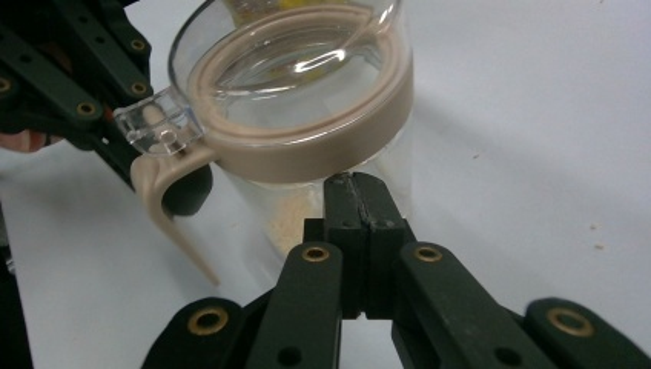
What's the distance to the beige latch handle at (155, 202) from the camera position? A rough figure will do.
It's roughly 12 cm from the lens.

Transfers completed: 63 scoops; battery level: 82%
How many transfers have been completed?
63 scoops

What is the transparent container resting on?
The transparent container is resting on the white surface.

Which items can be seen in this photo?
The photo shows a clear container with a beige rim and handle, black gripper parts, and a white surface.

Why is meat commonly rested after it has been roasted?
Resting allows the juices to redistribute, so that less liquid is lost when the meat is carved.

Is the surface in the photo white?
Yes, the surface is white.

